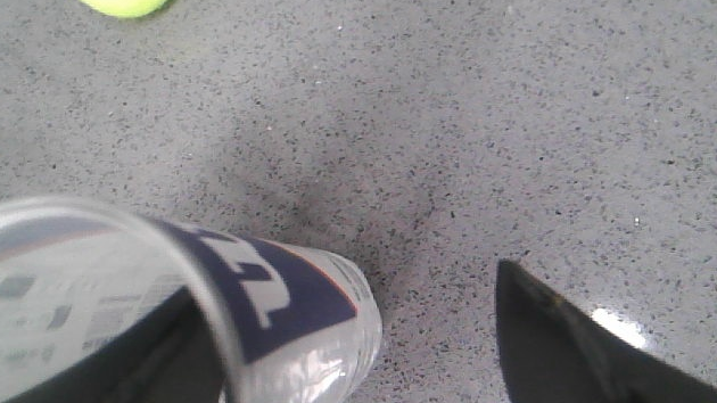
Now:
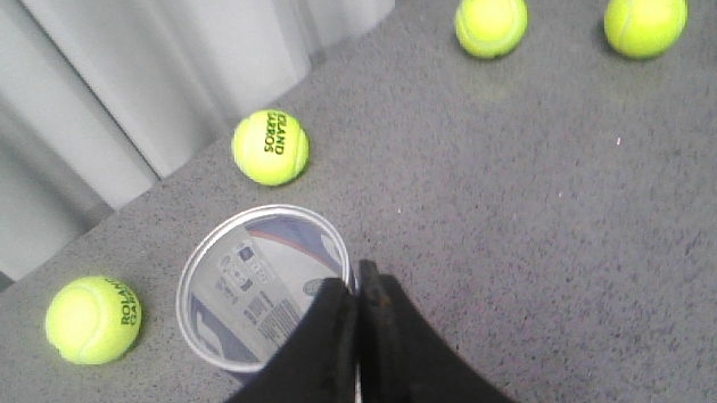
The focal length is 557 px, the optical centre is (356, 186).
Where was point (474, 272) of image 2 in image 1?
[460, 106]
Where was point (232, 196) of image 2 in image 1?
[85, 41]
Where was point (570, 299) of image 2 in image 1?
[601, 124]
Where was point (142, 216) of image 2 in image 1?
out of view
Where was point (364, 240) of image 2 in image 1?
[295, 82]
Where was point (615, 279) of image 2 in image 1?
[662, 83]
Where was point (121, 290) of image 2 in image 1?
out of view
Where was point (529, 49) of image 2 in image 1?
out of view
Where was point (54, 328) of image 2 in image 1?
out of view
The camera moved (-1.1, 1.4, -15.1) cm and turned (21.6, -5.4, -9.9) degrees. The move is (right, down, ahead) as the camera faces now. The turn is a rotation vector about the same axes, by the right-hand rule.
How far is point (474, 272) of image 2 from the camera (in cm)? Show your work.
Match in image 1: (460, 106)
Lens distortion: small
Corrected for the turn = (460, 106) rotated by (-21.6, 5.4, 9.9) degrees = (513, 344)
Parallax in y = 344 − 272 = 72 px
Pixels from centre = 344 − 186 = 158 px
Depth = (focal length × move down − pixels from centre × move ahead) ÷ parallax = (557 × 1.4 − 158 × (-15.1)) ÷ 72 = (779.8 − (-2385.8)) ÷ 72 = 3165.6 ÷ 72 = 44.0 cm
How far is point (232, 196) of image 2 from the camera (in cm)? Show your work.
Match in image 1: (85, 41)
Lens distortion: small
Corrected for the turn = (85, 41) rotated by (-21.6, 5.4, 9.9) degrees = (165, 218)
Parallax in x = 165 − 232 = -67 px
Pixels from centre = 165 − 356 = -191 px
Depth = (focal length × move right − pixels from centre × move ahead) ÷ parallax = (557 × (-1.1) − (-191) × (-15.1)) ÷ (-67) = (-612.7 − 2884.1) ÷ (-67) = -3496.8 ÷ (-67) = 52.2 cm
